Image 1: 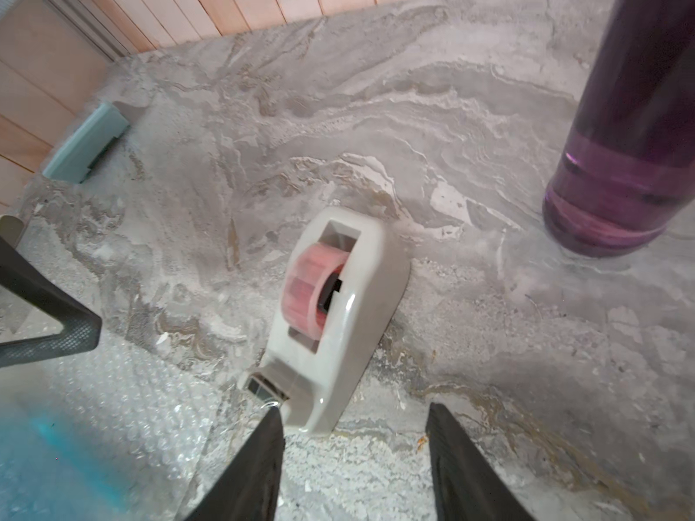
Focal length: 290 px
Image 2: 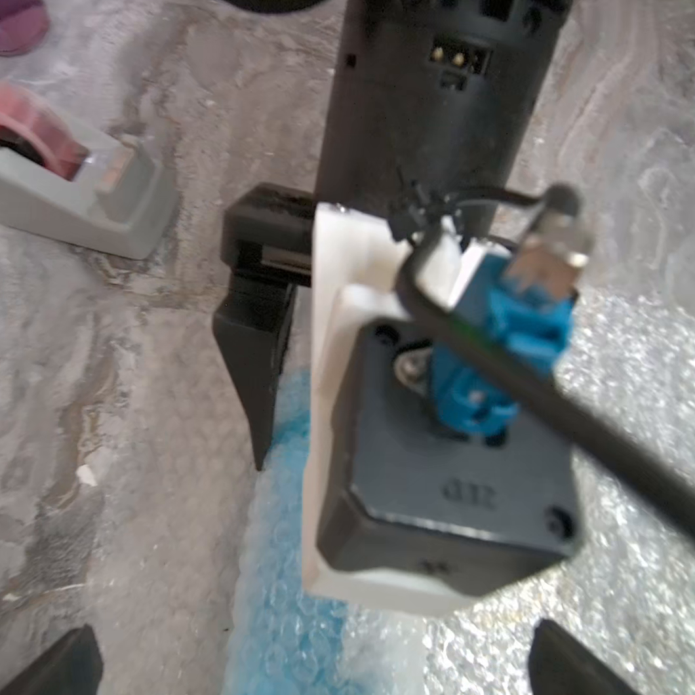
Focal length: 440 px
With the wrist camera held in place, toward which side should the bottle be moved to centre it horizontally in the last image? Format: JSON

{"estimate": "right"}

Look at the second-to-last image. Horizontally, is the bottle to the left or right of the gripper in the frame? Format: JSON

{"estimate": "right"}

